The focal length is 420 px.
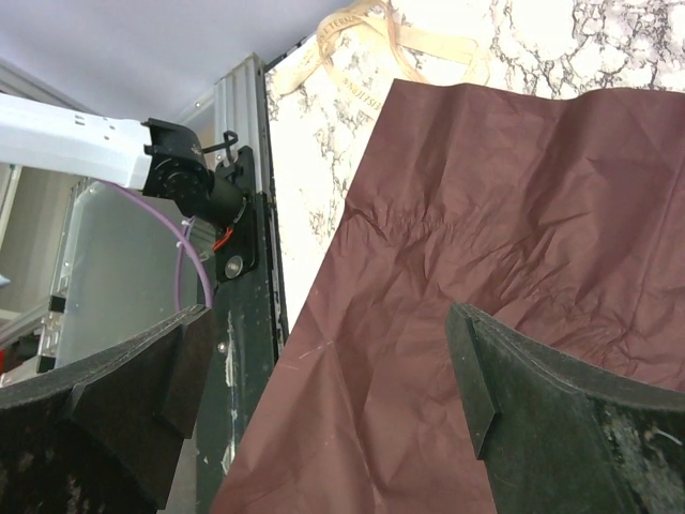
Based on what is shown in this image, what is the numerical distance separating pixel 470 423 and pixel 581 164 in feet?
0.940

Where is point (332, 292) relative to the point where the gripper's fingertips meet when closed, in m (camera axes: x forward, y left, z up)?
(0.274, 0.008, -0.013)

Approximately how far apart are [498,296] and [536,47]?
24.7 cm

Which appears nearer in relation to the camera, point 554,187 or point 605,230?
point 605,230

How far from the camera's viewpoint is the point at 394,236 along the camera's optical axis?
41.0 centimetres

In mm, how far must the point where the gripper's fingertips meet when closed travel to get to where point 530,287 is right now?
232

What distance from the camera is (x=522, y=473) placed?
0.283 feet

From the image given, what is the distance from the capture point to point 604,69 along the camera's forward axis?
1.160 ft

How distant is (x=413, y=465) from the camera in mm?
337

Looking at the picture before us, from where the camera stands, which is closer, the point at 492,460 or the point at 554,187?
the point at 492,460

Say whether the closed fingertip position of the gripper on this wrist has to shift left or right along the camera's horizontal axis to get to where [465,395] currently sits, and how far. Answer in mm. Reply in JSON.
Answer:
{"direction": "right", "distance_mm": 42}

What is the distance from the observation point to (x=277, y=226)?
1.724 ft

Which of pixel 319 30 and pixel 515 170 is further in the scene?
pixel 319 30

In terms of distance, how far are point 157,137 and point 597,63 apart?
43.9cm

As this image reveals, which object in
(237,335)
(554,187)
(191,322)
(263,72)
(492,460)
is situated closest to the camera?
(492,460)

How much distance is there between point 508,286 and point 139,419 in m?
0.300

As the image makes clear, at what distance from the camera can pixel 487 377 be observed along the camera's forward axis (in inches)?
4.21

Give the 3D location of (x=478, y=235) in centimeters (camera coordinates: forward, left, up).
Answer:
(36.5, -11.6, 2.2)

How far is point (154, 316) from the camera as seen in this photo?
604 millimetres

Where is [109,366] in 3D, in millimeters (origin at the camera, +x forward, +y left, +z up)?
(88, 50, -23)

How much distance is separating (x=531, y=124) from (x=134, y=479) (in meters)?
0.384

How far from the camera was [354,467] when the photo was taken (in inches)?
14.20

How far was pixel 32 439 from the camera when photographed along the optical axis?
6.3 centimetres

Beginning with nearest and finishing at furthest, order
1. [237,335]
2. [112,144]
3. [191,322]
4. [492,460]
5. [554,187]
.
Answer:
[492,460]
[191,322]
[554,187]
[112,144]
[237,335]

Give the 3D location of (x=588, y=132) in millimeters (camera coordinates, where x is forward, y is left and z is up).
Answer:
(337, -197, 104)

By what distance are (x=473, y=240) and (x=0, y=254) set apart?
2.283 metres

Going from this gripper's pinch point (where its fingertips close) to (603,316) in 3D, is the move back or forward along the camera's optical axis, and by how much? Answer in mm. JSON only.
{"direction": "forward", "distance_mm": 144}
